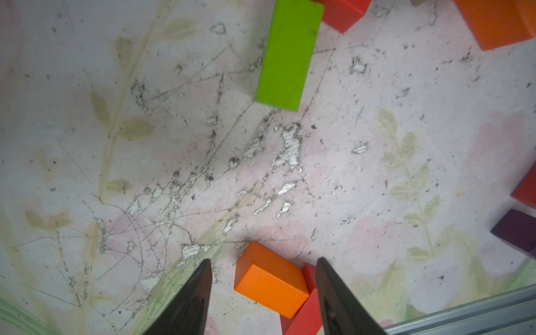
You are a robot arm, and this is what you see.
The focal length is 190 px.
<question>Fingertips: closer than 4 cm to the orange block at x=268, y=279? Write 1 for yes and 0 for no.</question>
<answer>0</answer>
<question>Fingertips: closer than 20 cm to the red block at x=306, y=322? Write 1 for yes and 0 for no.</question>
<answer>1</answer>
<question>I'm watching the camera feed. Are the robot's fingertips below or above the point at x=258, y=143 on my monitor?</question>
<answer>below</answer>
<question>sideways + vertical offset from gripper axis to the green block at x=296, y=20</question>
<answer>1.9 cm to the right, 10.9 cm up</answer>
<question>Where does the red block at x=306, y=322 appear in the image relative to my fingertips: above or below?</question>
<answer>below</answer>
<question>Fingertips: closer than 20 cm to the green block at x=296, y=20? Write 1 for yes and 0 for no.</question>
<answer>1</answer>
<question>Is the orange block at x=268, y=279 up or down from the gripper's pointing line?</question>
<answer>down</answer>
